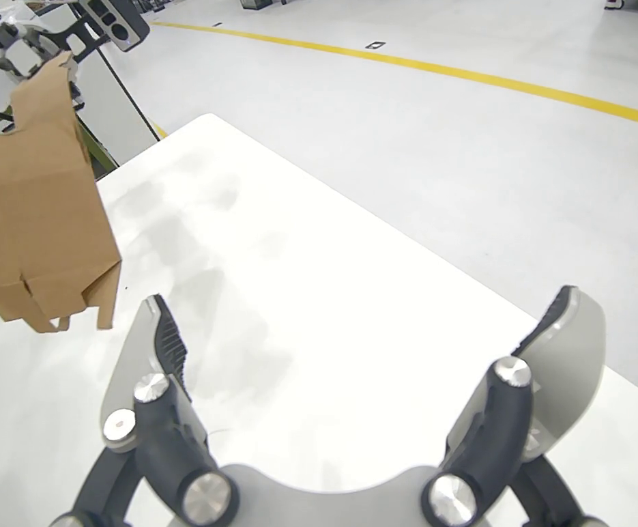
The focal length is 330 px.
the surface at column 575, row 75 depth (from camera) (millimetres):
1519
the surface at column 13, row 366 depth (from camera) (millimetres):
468
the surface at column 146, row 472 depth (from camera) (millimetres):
66
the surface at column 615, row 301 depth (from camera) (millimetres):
825
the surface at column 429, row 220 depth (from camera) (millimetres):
1201
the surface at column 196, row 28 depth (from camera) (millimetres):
3179
